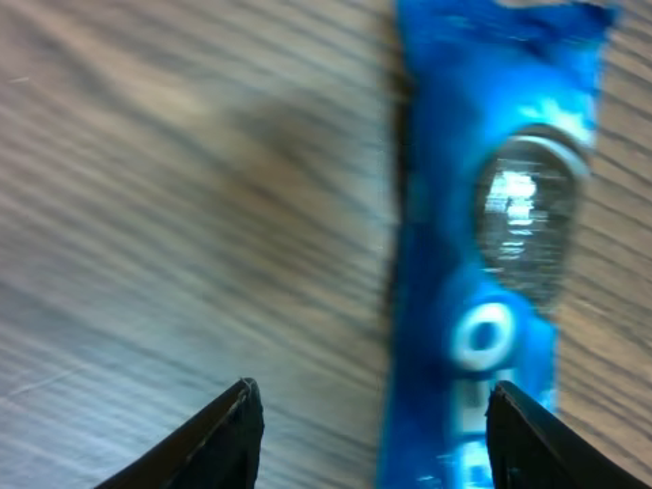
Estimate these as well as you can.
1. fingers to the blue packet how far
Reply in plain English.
That's about 8.5 centimetres.
